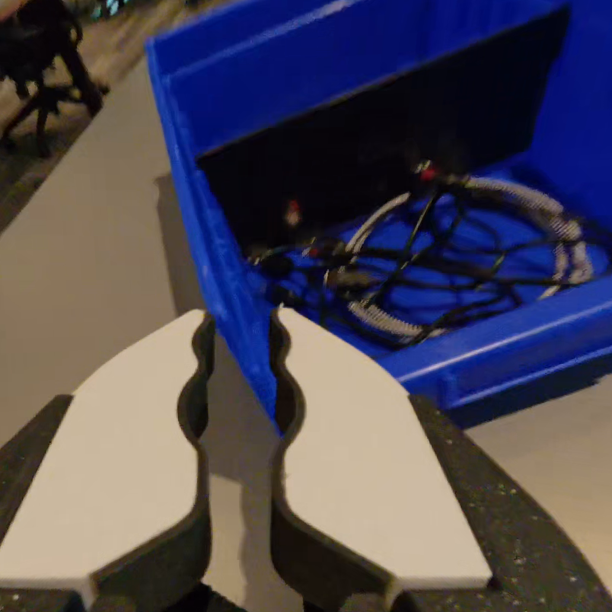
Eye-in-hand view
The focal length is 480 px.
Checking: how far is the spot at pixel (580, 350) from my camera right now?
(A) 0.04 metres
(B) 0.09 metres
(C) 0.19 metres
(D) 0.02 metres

(C)

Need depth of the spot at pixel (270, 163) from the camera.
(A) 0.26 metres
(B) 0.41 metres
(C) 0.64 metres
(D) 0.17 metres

(A)

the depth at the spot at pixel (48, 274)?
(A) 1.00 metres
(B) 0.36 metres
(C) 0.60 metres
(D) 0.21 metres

(B)

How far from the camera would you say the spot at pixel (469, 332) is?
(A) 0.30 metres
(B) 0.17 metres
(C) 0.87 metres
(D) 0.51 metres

(B)

